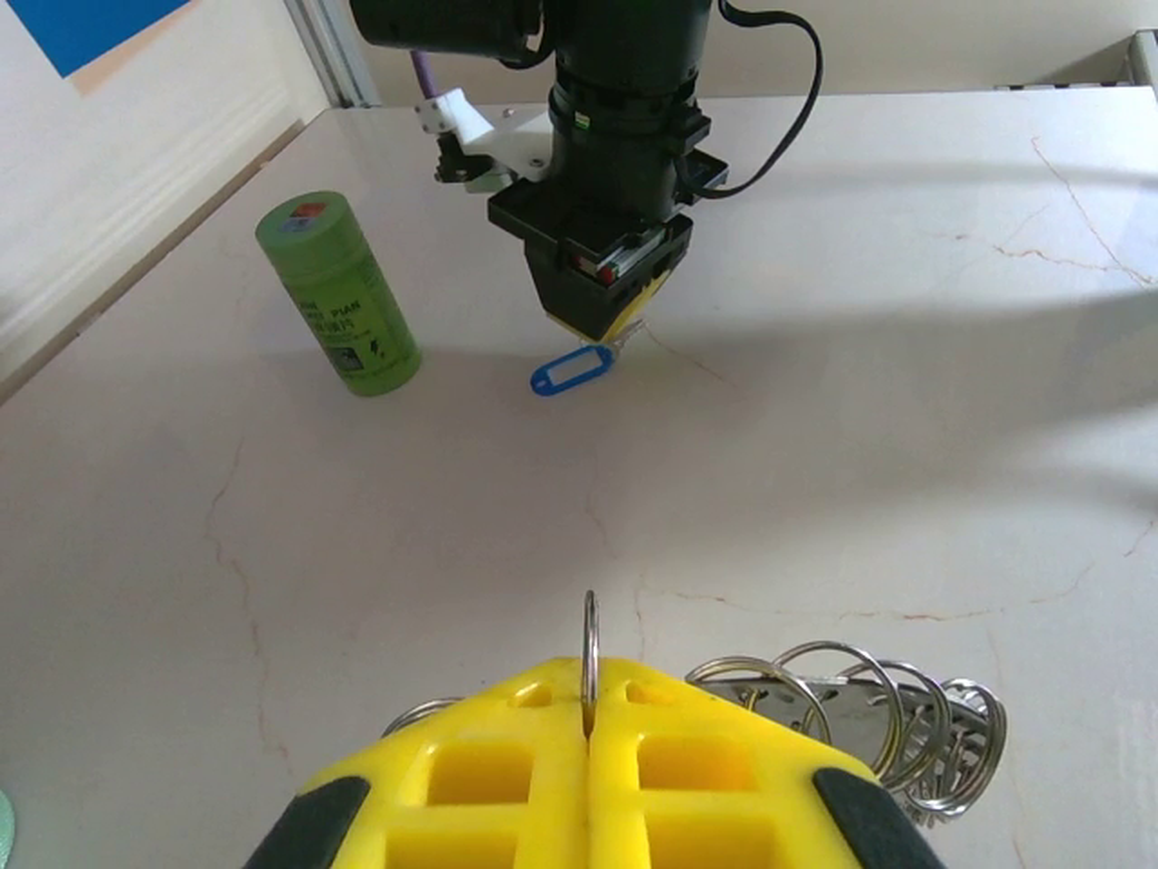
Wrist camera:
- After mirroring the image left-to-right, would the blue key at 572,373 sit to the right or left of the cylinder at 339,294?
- Left.
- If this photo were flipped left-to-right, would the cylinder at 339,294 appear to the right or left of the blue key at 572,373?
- Right.
